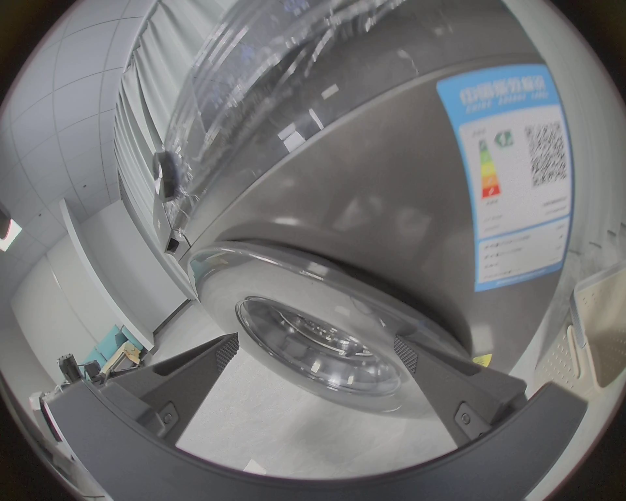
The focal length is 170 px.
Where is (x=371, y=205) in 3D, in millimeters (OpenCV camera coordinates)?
(27, -21, 75)

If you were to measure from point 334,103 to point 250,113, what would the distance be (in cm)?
4.3

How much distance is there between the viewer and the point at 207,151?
0.301 feet

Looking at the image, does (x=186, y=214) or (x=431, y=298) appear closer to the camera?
(x=431, y=298)

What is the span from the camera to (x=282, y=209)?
9.7cm

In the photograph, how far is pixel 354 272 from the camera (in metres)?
0.10

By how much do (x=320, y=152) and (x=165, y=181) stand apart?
0.539 feet

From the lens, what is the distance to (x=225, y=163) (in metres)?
0.09

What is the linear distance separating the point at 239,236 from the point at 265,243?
0.090 feet

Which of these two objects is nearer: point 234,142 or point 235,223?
point 234,142

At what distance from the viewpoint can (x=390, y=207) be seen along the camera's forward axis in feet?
0.23

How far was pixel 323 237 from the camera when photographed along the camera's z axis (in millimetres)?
97

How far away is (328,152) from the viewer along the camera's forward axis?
0.227 feet

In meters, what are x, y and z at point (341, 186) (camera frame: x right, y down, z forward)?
(0.013, -0.030, 0.076)

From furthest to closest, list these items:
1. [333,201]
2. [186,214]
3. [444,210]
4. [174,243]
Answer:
[174,243]
[186,214]
[333,201]
[444,210]

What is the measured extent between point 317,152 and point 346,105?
24 millimetres

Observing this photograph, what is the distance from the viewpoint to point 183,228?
0.541 ft
